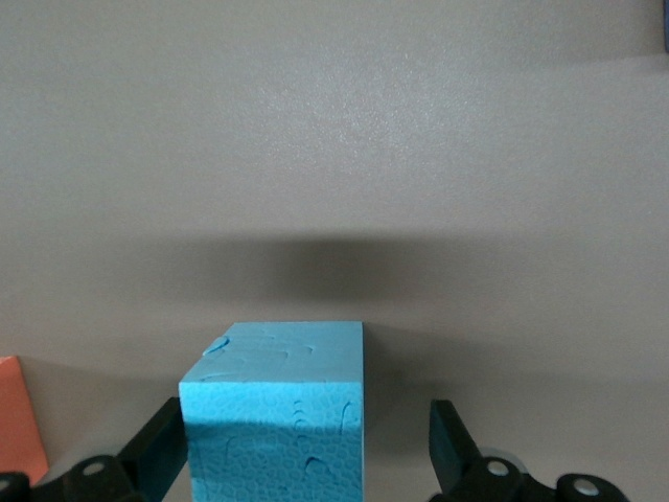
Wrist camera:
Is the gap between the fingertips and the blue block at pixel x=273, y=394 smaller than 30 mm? No.
